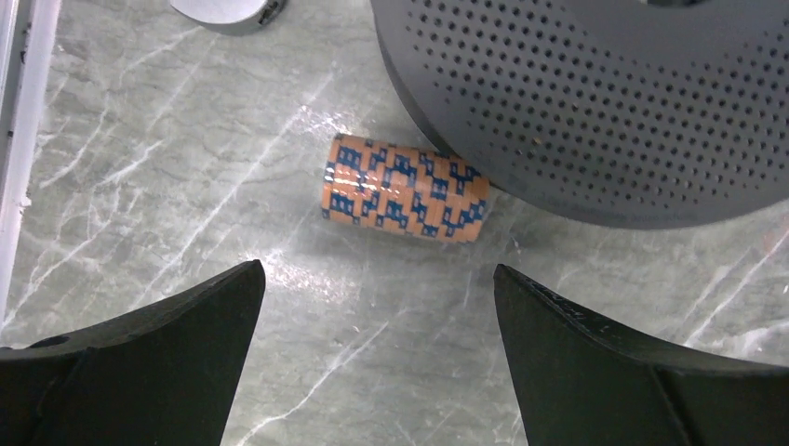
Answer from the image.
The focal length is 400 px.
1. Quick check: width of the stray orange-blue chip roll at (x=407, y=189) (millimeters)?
Roughly 37 millimeters.
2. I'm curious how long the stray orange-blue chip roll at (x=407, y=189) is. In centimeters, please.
Maybe 6.8 centimeters.
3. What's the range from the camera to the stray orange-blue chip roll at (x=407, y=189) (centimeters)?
I'd say 16.4 centimeters.
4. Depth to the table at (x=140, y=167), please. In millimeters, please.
Depth: 203 millimeters.
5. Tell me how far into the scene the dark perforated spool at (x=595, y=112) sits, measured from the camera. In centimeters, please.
Its depth is about 13.1 centimeters.
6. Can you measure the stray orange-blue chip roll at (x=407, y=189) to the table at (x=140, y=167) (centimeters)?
It comes to 14.1 centimeters.
